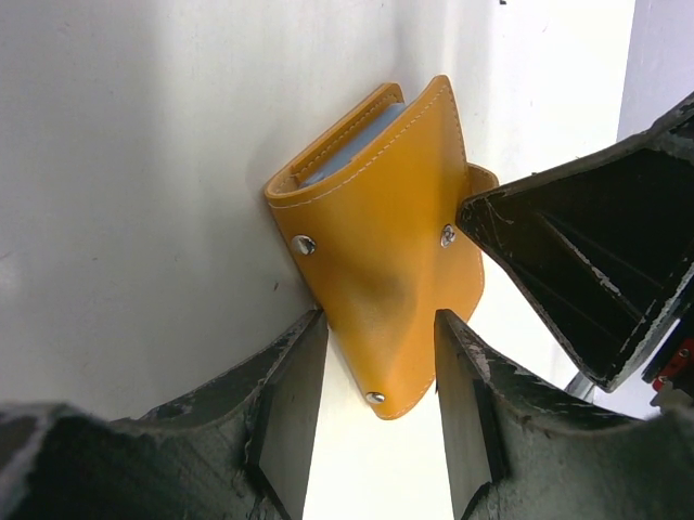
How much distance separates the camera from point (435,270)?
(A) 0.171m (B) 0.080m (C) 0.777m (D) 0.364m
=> A
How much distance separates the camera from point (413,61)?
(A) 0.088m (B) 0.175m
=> B
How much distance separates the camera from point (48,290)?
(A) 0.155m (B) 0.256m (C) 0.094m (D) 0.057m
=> C
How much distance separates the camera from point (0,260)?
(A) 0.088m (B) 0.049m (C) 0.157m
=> A
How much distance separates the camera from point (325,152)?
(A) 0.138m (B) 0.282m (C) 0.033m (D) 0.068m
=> A
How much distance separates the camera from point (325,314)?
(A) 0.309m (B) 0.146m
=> B
